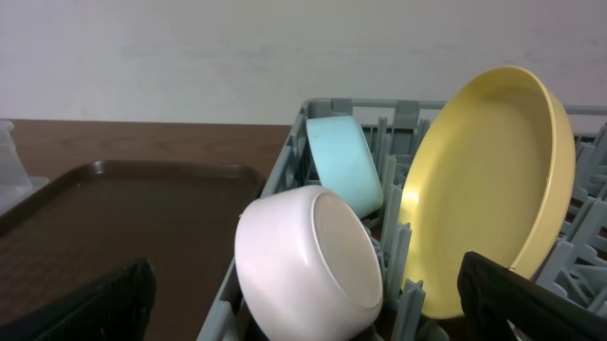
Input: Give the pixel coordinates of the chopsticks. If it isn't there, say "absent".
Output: absent
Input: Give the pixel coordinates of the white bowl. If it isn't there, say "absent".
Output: (303, 256)
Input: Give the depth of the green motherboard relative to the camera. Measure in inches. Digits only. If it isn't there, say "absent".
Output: absent
